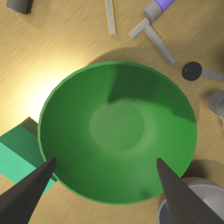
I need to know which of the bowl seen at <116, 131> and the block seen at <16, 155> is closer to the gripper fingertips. The bowl.
